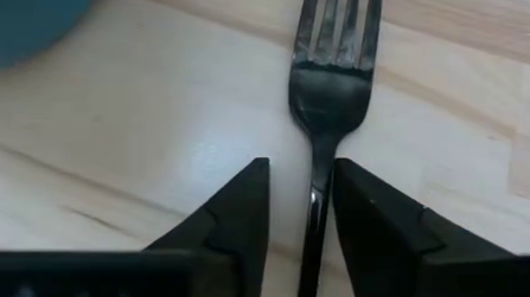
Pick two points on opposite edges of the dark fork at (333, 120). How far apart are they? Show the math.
True span: about 1.6 cm
Endpoints: (293, 115), (360, 124)
Span in pixels = sqrt((360 - 293)^2 + (124 - 115)^2) = 68 px
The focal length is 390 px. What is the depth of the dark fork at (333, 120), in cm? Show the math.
Distance = focal length * true span / span in pixels = 390 * 1.6 / 68 = 9.2 cm
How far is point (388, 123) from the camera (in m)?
0.096
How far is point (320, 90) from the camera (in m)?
0.095
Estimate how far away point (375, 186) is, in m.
0.086
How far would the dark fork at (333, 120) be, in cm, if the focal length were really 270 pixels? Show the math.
Distance = focal length * true span / span in pixels = 270 * 1.6 / 68 = 6.4 cm
